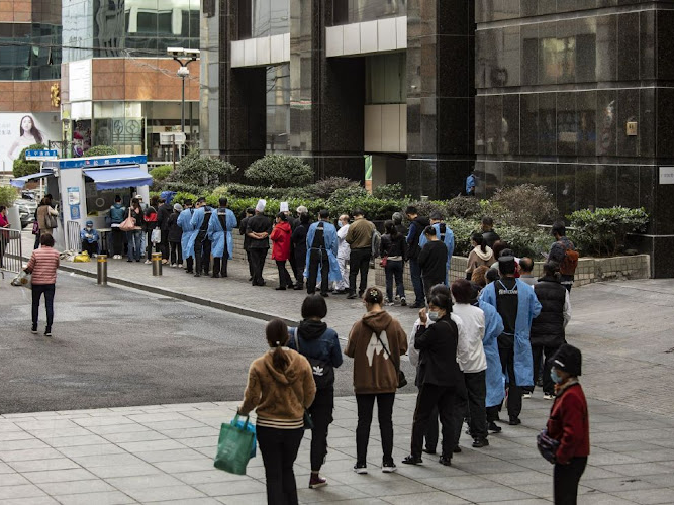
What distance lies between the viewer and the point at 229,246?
28.3 m

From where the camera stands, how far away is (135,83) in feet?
229

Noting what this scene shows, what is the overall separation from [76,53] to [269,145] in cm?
3479

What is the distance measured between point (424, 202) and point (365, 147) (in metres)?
10.9

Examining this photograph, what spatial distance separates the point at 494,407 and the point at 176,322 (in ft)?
33.0

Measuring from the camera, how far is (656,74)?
2337 cm

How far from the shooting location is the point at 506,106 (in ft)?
90.0

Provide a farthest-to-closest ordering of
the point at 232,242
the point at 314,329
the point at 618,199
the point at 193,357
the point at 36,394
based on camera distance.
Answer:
the point at 232,242, the point at 618,199, the point at 193,357, the point at 36,394, the point at 314,329

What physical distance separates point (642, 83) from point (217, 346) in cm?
1036

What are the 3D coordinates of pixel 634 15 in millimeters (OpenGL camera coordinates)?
(5786, 4615, -23763)

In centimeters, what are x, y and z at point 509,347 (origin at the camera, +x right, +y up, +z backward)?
(181, -100, -1279)

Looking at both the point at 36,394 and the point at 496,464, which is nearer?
the point at 496,464

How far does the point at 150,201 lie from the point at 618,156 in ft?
62.3

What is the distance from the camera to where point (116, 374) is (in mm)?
16041

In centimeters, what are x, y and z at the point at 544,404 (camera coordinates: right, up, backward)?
(242, -178, -1428)

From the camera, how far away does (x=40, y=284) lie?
1931 cm

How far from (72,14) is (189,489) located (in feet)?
222

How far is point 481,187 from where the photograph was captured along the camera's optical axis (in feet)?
92.7

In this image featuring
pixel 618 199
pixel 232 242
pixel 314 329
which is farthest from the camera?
pixel 232 242

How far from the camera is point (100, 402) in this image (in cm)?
1410

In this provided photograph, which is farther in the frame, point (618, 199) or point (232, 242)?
point (232, 242)

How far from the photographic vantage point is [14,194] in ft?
135

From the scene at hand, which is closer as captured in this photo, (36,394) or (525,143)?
(36,394)
